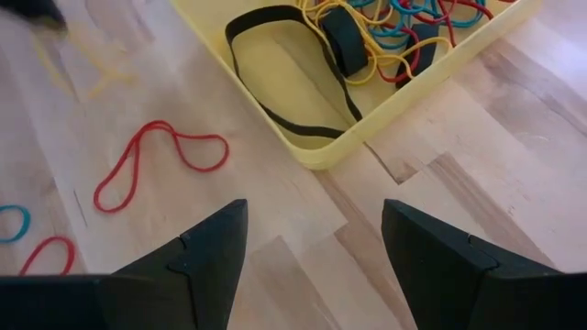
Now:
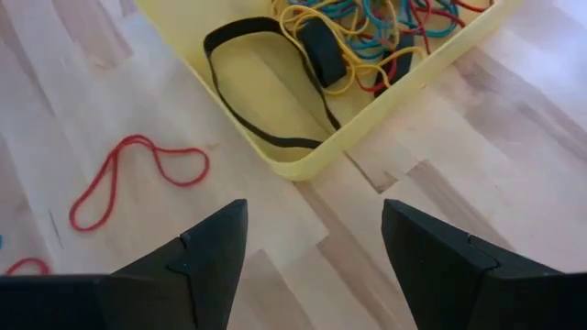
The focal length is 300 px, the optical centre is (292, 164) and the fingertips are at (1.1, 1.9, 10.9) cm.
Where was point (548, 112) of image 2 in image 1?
[576, 107]
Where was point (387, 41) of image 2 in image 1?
[410, 31]
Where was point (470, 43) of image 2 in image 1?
[496, 35]
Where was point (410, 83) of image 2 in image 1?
[433, 76]
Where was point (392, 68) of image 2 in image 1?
[414, 58]
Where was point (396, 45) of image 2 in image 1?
[420, 35]
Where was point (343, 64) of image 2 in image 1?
[365, 54]
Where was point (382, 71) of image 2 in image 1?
[404, 62]
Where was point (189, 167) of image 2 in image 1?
[209, 153]
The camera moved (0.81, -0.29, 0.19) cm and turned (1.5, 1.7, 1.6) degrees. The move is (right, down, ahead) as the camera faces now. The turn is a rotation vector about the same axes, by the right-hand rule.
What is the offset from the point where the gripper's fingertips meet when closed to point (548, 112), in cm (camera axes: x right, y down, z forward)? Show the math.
In image 1: (576, 107)
Lens distortion: small
Without the rotation = (576, 107) rotated by (-1.5, -1.7, -1.6) degrees = (557, 109)
Parallax in x = 557 − 548 = 9 px, too small to triangulate
Depth ≈ 21.5 cm
Right of the camera ≈ 18.7 cm
Down from the camera ≈ -3.8 cm
From the fingertips = (right, down, depth) − fingertips = (18.7, -3.8, 21.5) − (1.1, 1.9, 10.9) = (17.6, -5.7, 10.6) cm
Would closing now pinch that exact spot? no
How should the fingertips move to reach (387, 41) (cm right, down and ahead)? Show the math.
In image 1: (410, 31)
Lens distortion: small
Without the rotation = (410, 31) rotated by (-1.5, -1.7, -1.6) degrees = (395, 39)
Parallax in x = 395 − 387 = 8 px, too small to triangulate
Depth ≈ 23.0 cm
Right of the camera = (x − centre x) × depth ÷ focal length = (387 − 292) × 23.0 ÷ 300 = 7.3 cm
Down from the camera = (y − centre y) × depth ÷ focal length = (41 − 164) × 23.0 ÷ 300 = -9.4 cm
From the fingertips = (right, down, depth) − fingertips = (7.3, -9.4, 23.0) − (1.1, 1.9, 10.9) = (6.2, -11.3, 12.1) cm
Would closing now pinch that exact spot? no
